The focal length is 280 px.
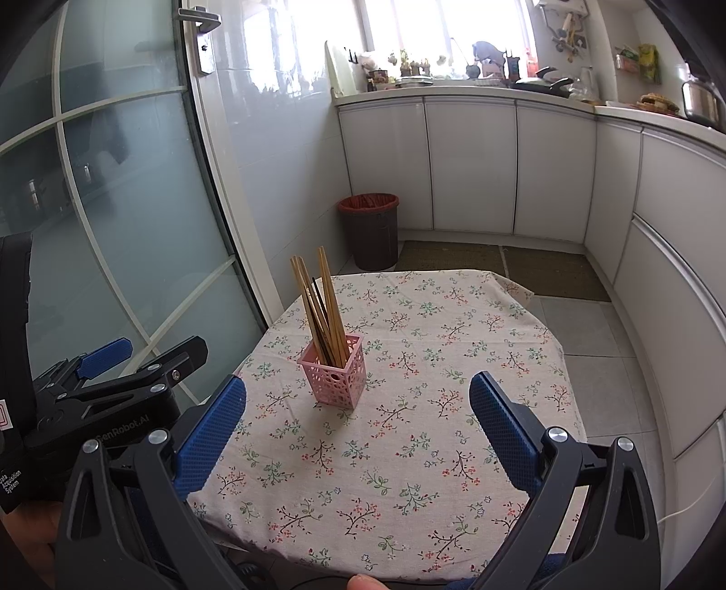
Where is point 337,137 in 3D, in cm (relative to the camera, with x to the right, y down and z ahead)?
(-9.5, -74.6, 112.6)

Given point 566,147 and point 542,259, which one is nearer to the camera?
point 566,147

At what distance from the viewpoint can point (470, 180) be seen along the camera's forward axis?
1.098m

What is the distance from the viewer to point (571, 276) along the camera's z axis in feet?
3.232

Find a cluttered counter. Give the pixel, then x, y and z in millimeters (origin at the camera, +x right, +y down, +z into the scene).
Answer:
(458, 89), at (415, -869, 851)

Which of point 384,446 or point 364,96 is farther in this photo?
point 364,96

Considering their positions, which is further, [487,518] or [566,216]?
[566,216]

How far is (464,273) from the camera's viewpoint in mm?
652

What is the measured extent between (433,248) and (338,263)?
472 millimetres

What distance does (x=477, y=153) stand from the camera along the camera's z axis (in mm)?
1012

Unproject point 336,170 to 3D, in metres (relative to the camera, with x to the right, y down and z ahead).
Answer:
(-0.098, -0.579, 1.149)

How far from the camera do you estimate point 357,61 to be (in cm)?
120.8

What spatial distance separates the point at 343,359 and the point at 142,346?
317mm

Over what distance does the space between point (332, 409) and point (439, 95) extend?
1.199 metres

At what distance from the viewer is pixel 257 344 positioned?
2.076ft

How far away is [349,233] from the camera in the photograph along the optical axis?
1202mm

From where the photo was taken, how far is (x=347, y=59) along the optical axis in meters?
1.083

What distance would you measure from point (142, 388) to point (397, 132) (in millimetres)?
1283
